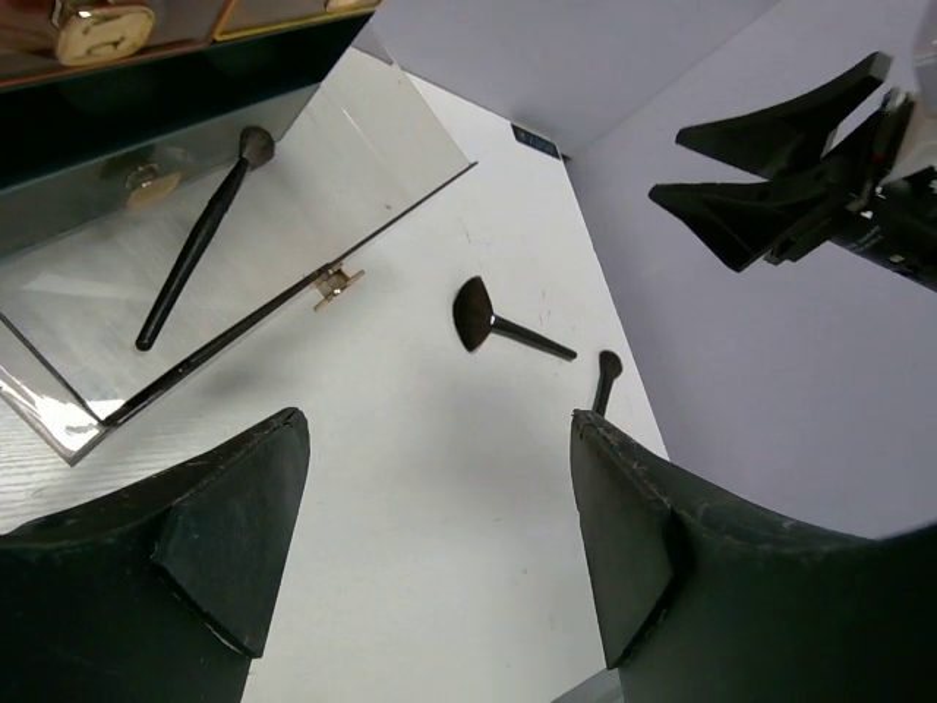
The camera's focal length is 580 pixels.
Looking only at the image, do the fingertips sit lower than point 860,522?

no

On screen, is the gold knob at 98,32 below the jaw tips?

no

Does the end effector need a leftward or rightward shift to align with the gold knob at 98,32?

left

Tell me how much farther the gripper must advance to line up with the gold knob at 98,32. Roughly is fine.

143 millimeters

